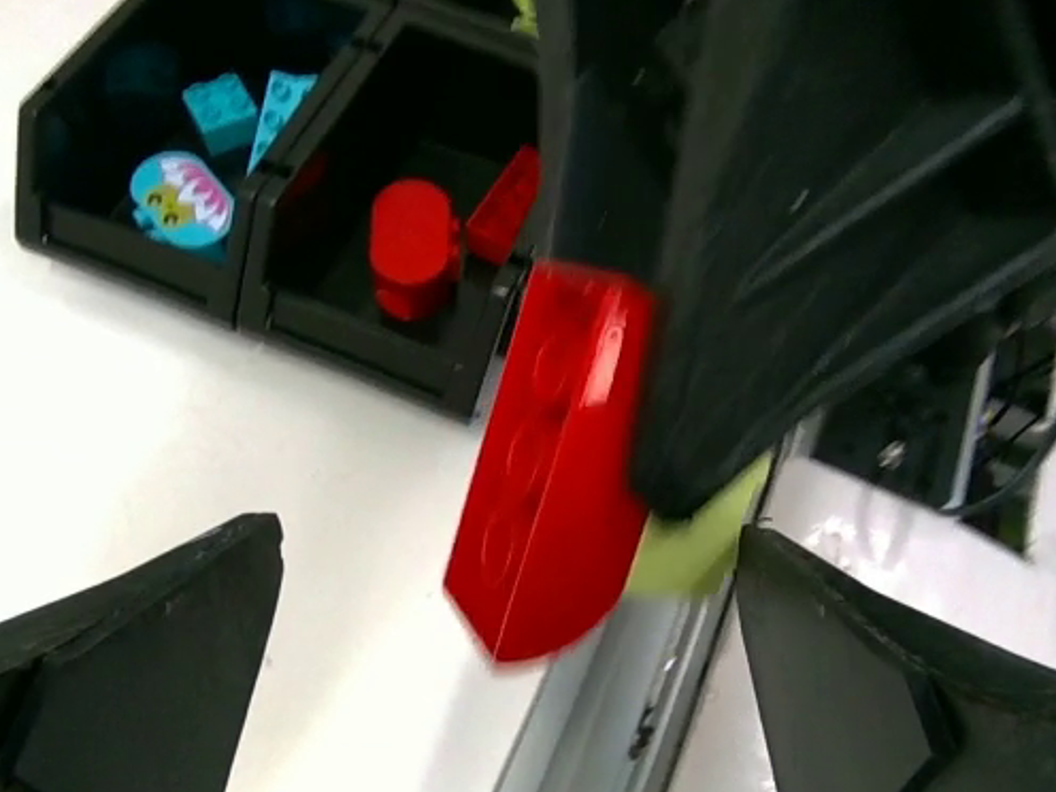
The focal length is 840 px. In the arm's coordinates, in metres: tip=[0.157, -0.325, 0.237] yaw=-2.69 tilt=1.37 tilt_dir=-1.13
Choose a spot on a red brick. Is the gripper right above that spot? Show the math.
Red brick: at (550, 463)
Going straight down, the gripper lands at: (502, 541)
Offset right in the image ~ 0.006 m
Offset up in the image ~ 0.004 m
Image right, in the arm's axes = (cos(yaw), sin(yaw)) = (cos(-2.69), sin(-2.69)) = (-0.900, -0.436)
Image up, in the arm's axes = (-sin(yaw), cos(yaw)) = (0.436, -0.900)
Move = offset right * image right + offset up * image up = 0.006 * (-0.900, -0.436) + 0.004 * (0.436, -0.900) = (-0.004, -0.006) m
New position = tip + move = (0.157, -0.325) + (-0.004, -0.006) = (0.153, -0.331) m
Distance to move = sqrt((-0.004)**2 + (-0.006)**2) = 0.007 m
Lined up (within 0.02 m)? 0.007 < 0.02, so yes
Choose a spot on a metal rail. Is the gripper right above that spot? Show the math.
Metal rail: at (599, 784)
Going straight down, the gripper lands at: (502, 541)
Offset right in the image ~ 0.053 m
Offset up in the image ~ -0.016 m
Image right, in the arm's axes = (cos(yaw), sin(yaw)) = (cos(-2.69), sin(-2.69)) = (-0.900, -0.436)
Image up, in the arm's axes = (-sin(yaw), cos(yaw)) = (0.436, -0.900)
Move = offset right * image right + offset up * image up = 0.053 * (-0.900, -0.436) + (-0.016) * (0.436, -0.900) = (-0.055, -0.009) m
New position = tip + move = (0.157, -0.325) + (-0.055, -0.009) = (0.102, -0.334) m
Distance to move = sqrt((-0.055)**2 + (-0.009)**2) = 0.056 m
Lined up (within 0.02 m)? 0.056 >= 0.02, so no
